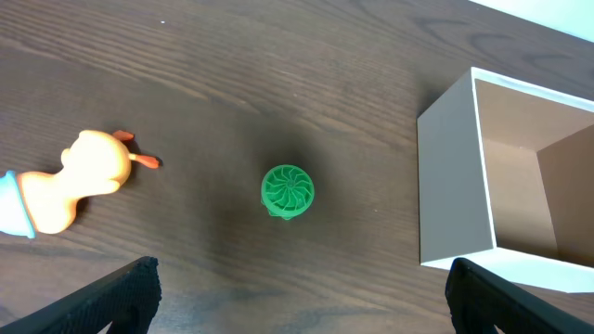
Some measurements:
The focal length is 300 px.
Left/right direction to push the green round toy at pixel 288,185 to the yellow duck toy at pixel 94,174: left.
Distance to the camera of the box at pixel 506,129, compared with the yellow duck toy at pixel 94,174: farther.
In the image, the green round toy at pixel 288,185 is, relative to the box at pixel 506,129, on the left.
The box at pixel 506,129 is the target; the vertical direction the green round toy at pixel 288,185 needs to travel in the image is up.
